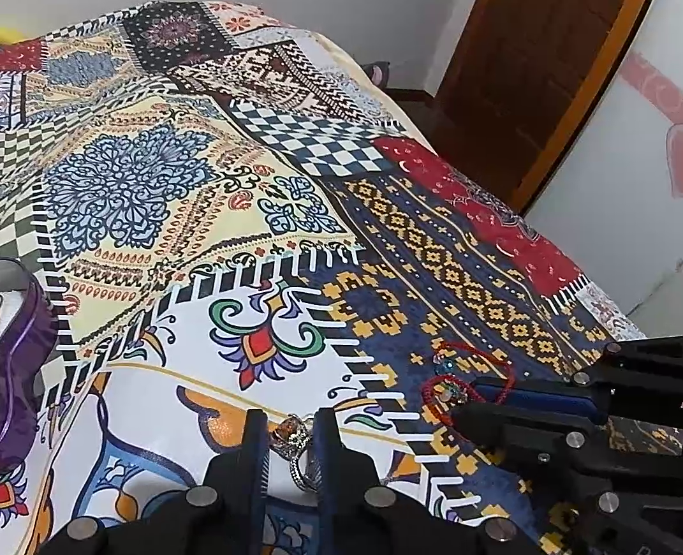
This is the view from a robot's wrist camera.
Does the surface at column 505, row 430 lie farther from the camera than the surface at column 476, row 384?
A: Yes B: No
B
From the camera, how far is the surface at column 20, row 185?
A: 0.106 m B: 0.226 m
B
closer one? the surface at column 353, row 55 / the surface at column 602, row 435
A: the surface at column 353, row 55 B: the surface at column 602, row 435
B
